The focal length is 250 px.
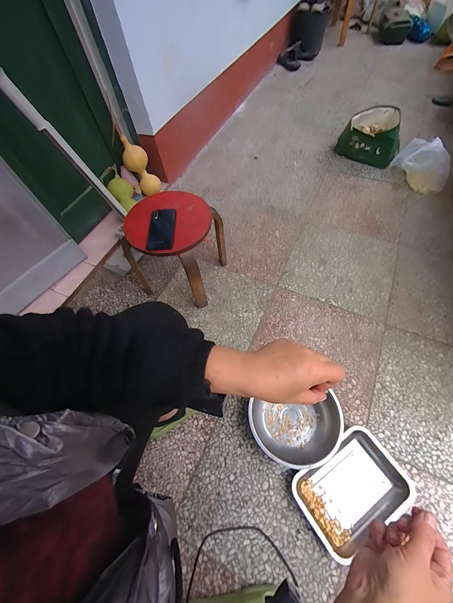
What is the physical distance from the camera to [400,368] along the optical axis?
804mm

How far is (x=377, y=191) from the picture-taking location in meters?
1.26

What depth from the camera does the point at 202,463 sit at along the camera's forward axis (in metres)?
0.70

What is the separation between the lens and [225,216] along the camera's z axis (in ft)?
4.00

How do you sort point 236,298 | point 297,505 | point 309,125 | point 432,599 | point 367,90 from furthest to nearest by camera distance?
point 367,90
point 309,125
point 236,298
point 297,505
point 432,599

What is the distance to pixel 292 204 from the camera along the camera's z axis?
1.25 metres

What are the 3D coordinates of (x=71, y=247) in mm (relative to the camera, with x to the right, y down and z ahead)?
(-600, -210, 969)

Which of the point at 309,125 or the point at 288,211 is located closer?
the point at 288,211

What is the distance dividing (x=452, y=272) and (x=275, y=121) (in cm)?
145.6

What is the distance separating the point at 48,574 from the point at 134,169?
4.190 ft

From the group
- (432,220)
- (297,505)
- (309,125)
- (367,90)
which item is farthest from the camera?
(367,90)

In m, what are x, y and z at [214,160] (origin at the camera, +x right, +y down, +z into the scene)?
(-0.070, -0.817, 1.458)

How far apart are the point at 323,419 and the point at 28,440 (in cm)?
75.1

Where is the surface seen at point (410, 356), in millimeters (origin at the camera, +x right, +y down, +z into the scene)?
(603, 180, 823)

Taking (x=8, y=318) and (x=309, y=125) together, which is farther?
(x=309, y=125)

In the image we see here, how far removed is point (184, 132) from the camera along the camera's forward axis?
1273 mm

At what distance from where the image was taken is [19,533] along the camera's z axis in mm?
165

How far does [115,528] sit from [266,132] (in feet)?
6.51

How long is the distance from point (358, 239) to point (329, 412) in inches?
29.55

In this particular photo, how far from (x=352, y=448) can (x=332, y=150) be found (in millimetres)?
1550

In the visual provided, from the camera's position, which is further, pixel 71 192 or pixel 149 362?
pixel 71 192

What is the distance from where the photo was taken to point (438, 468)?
66.9 centimetres

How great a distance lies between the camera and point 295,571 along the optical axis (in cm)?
59.0
